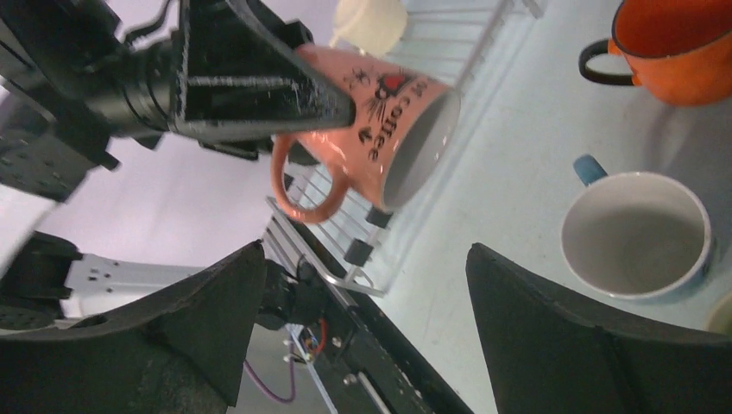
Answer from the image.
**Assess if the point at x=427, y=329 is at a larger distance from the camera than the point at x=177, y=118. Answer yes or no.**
yes

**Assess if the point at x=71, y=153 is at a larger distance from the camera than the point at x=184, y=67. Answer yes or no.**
yes

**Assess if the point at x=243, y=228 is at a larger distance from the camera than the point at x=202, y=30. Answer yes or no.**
yes

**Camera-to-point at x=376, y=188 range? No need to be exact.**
17 centimeters

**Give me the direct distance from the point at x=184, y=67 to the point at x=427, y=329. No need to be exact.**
38 centimeters

